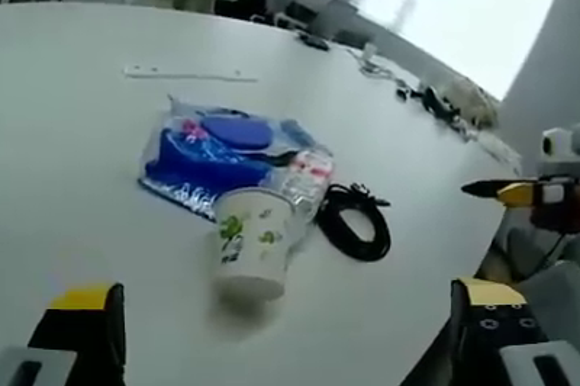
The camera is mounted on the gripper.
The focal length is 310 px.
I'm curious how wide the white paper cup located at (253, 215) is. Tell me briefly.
Measured across, the white paper cup located at (253, 215) comes to 5.5 cm.

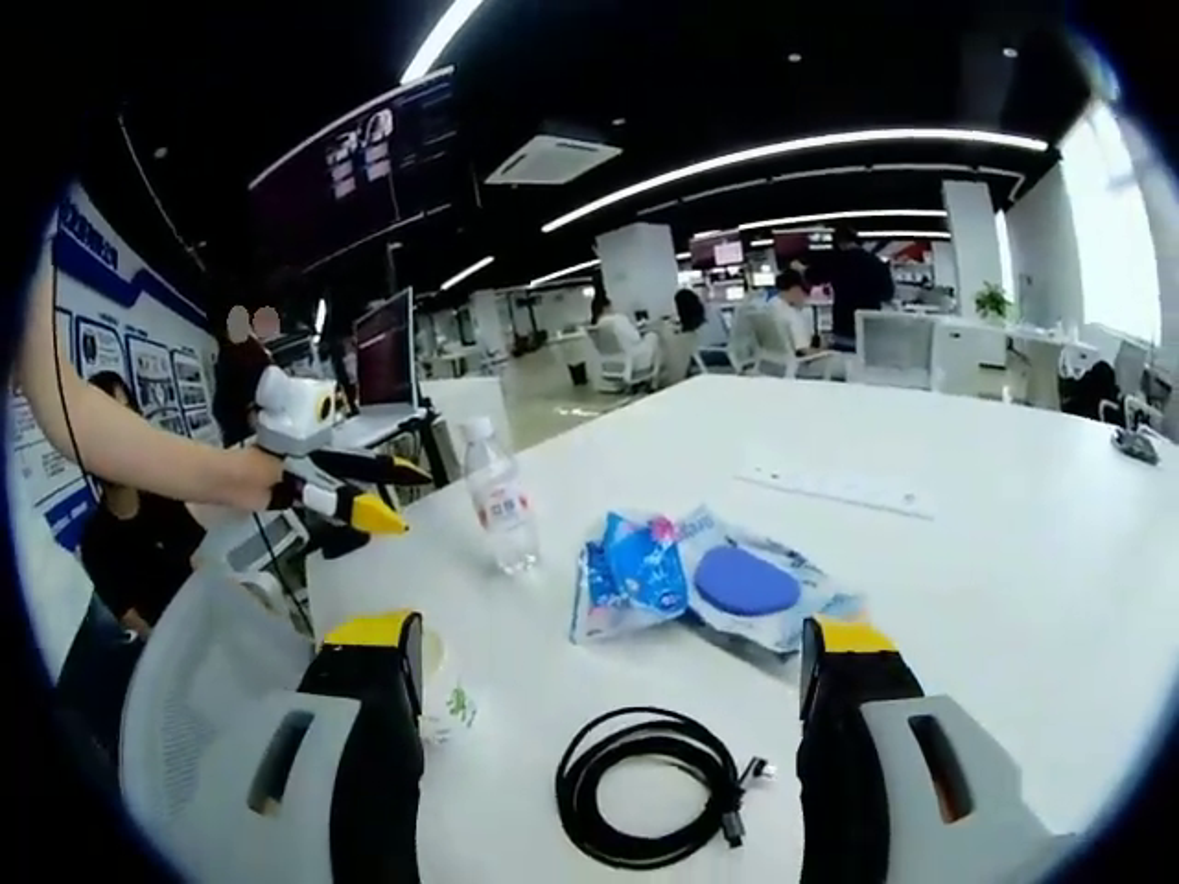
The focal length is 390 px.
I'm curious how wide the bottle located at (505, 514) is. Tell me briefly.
Measured across, the bottle located at (505, 514) comes to 5.2 cm.

